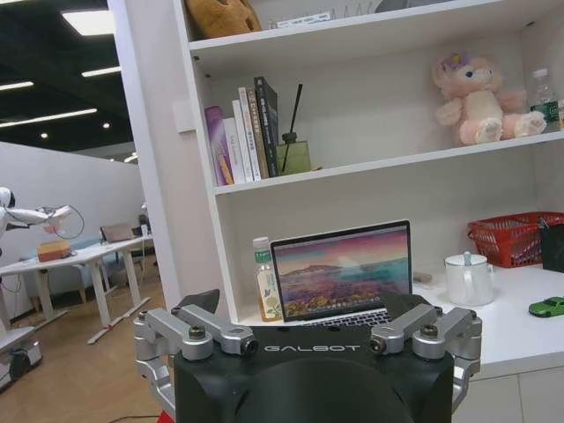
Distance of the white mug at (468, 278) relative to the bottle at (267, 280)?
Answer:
44.3 cm
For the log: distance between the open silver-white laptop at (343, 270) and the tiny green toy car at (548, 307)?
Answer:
39.0 cm
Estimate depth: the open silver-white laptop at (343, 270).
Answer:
75.4 cm
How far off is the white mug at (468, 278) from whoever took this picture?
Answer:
73.6 cm
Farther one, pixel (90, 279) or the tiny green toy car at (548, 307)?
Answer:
pixel (90, 279)
